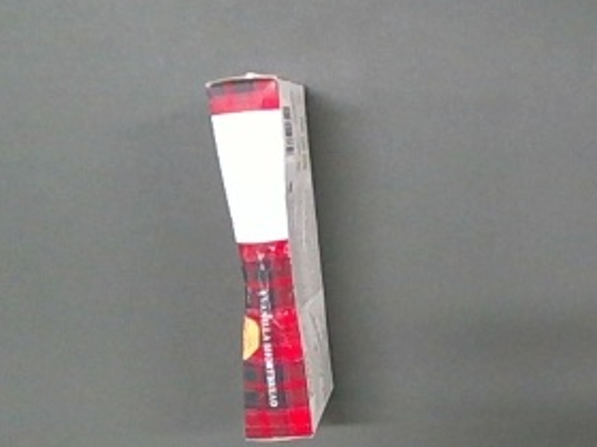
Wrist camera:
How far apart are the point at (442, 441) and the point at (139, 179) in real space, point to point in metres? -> 0.263 m
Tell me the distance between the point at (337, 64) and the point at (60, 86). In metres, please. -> 0.174 m
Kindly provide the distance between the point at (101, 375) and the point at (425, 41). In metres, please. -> 0.306 m
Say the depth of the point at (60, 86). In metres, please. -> 0.551 m
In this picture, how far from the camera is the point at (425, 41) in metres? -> 0.510 m
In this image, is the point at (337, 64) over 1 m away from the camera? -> no
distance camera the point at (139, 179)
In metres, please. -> 0.552 m
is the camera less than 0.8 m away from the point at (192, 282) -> yes
